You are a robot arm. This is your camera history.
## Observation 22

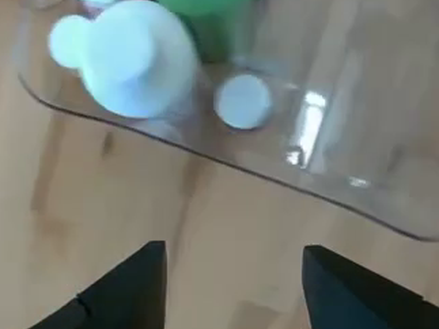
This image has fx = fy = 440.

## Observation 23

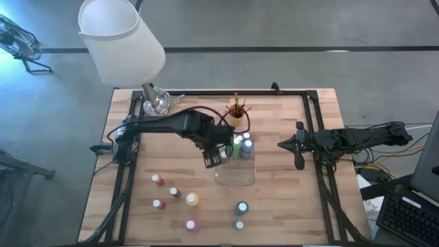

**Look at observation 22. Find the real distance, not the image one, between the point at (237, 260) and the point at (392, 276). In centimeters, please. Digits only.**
11.7

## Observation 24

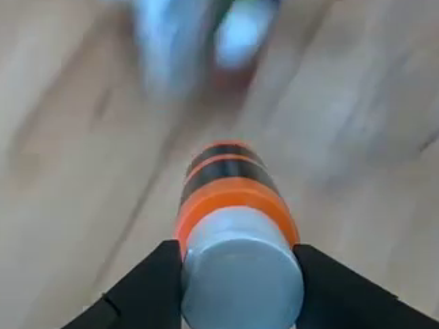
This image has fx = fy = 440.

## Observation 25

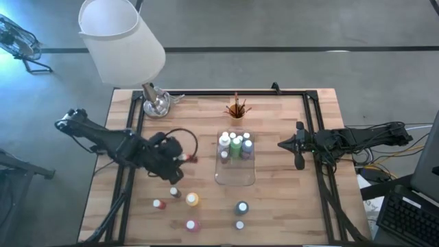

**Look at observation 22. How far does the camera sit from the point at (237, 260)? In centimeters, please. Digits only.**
33.6

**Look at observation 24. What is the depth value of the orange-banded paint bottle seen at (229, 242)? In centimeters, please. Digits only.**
9.0

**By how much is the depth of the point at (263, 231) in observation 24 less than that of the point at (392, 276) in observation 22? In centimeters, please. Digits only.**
23.7

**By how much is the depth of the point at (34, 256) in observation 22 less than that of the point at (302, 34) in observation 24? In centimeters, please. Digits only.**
5.9

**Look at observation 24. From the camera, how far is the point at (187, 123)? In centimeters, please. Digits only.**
36.1

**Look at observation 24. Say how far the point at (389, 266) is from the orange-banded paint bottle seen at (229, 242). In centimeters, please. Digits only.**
28.7

